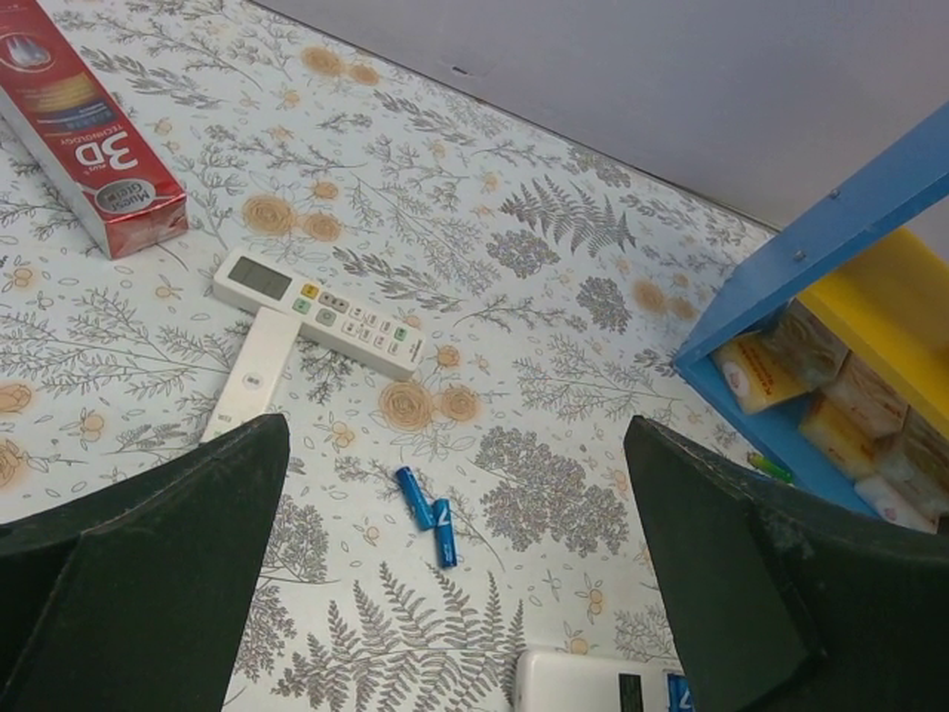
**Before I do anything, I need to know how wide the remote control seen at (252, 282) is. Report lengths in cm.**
approximately 3.8 centimeters

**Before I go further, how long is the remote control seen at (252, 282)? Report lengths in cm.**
approximately 14.8 centimeters

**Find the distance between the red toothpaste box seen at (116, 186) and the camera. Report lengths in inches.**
approximately 14.3 inches

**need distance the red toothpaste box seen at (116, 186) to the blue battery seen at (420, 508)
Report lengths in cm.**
approximately 28.1 centimeters

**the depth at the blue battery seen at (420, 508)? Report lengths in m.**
approximately 0.374 meters

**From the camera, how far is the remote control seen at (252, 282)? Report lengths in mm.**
approximately 390 millimeters

